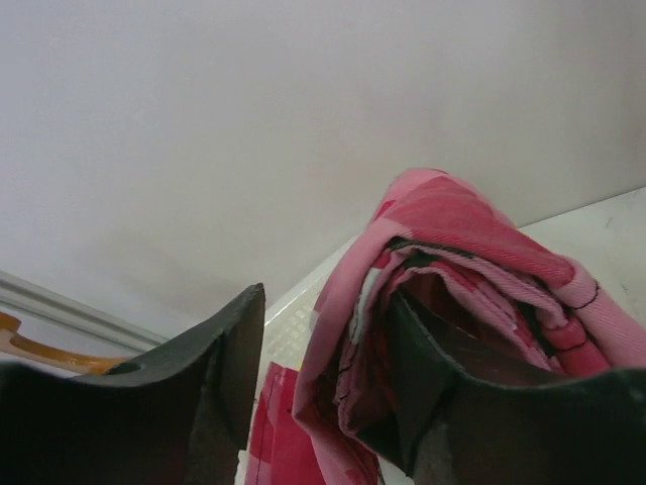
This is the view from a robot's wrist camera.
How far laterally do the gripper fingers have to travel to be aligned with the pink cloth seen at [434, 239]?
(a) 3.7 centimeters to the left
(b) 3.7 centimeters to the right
(b)
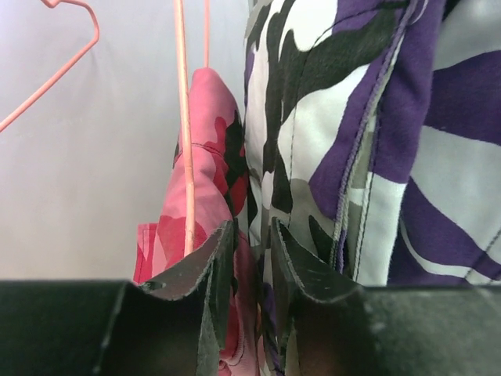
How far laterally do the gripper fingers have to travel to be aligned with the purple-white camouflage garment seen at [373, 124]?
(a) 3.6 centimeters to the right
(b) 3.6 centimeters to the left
(a)
